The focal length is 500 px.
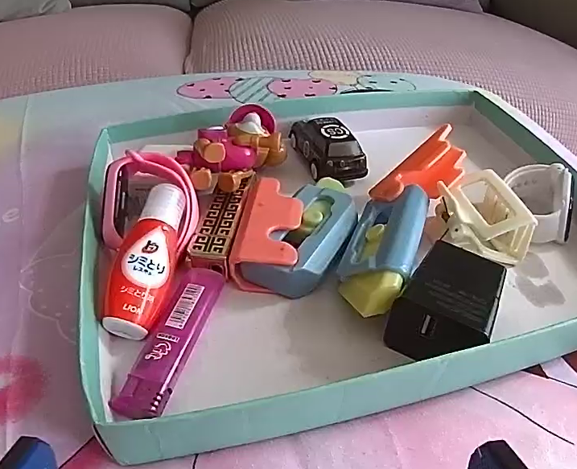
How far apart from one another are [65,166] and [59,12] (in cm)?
66.1

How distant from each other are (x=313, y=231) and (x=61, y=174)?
0.623 ft

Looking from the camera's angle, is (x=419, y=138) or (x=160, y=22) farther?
(x=160, y=22)

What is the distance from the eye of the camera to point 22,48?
1.984 ft

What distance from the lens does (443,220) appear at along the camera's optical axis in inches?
9.98

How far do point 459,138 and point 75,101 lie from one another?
1.108 feet

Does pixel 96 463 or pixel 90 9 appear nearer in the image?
pixel 96 463

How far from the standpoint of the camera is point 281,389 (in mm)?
188

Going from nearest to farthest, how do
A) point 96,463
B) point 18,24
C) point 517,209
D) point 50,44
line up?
1. point 96,463
2. point 517,209
3. point 50,44
4. point 18,24

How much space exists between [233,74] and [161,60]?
0.171 meters

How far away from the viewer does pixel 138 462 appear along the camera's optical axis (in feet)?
0.516

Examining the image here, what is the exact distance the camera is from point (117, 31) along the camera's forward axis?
65.5cm

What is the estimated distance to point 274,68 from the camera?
572 mm

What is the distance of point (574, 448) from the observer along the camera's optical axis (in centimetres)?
16.3

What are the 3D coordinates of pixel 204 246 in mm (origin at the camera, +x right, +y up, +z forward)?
(-40, -6, 234)

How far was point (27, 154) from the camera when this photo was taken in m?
0.341

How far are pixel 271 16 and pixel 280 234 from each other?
1.897 ft

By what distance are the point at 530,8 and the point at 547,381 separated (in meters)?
1.049

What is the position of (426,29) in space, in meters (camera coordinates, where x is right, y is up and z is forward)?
(0.212, 0.319, 0.697)

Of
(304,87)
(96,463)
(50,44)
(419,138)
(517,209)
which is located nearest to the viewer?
(96,463)

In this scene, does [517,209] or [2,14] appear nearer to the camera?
[517,209]

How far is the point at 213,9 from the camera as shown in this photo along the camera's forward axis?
2.947 ft

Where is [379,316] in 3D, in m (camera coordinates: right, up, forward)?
(0.042, -0.037, 0.221)
